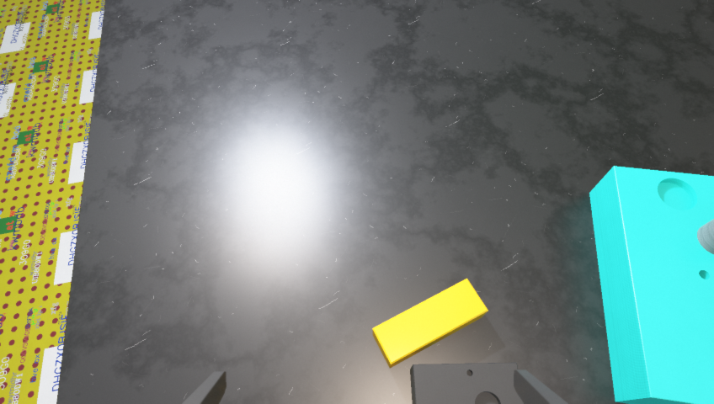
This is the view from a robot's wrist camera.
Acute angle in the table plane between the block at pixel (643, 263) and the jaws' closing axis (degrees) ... 81
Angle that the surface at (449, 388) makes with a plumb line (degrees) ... 90
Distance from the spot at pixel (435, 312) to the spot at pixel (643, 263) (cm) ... 19
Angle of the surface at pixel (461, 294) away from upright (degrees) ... 90
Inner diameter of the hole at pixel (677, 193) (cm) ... 4
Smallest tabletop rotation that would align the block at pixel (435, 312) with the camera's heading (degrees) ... 66
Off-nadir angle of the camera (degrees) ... 28
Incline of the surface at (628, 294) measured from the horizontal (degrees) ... 90
